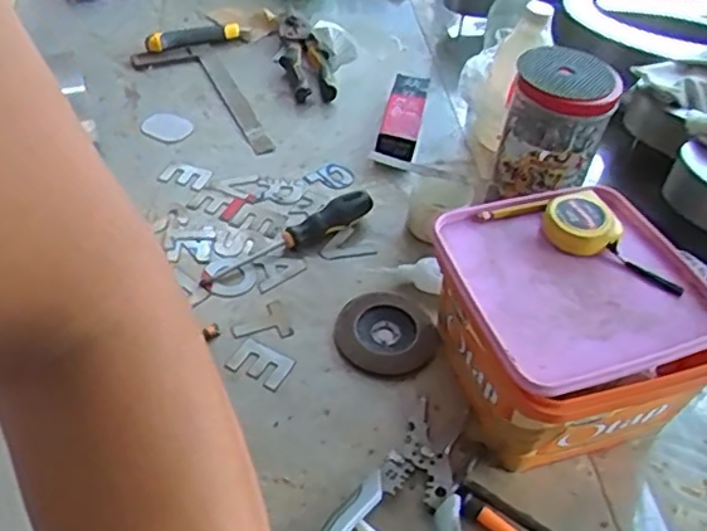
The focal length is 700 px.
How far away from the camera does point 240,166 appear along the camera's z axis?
32.87 inches

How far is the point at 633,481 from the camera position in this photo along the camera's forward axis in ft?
1.961

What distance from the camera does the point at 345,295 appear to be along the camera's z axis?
0.695 m

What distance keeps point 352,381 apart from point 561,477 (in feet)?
0.642

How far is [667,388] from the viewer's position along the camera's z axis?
0.520m

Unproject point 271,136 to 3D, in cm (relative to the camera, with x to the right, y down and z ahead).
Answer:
(-10.2, -15.9, 86.9)

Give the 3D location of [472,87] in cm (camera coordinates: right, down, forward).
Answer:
(14.7, -21.9, 86.8)

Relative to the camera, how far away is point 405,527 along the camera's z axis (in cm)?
54.7

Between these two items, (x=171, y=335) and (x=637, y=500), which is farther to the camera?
(x=637, y=500)

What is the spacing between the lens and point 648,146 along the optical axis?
2.926 feet

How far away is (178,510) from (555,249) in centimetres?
43.8

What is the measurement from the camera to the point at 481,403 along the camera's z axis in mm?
604

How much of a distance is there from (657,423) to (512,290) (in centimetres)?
18.3

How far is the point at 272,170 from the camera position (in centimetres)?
83.1

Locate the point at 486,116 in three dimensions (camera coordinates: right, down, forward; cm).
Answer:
(16.3, -18.3, 86.4)

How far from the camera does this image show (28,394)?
8.92 inches

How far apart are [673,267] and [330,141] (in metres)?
0.432

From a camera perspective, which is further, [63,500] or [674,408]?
[674,408]

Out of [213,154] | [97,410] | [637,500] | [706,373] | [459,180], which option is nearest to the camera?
[97,410]

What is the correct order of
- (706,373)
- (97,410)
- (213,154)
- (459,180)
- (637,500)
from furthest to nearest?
(213,154)
(459,180)
(637,500)
(706,373)
(97,410)

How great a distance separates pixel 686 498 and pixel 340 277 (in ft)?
1.208

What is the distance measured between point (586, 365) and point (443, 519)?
6.29 inches

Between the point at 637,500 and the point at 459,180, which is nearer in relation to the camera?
the point at 637,500
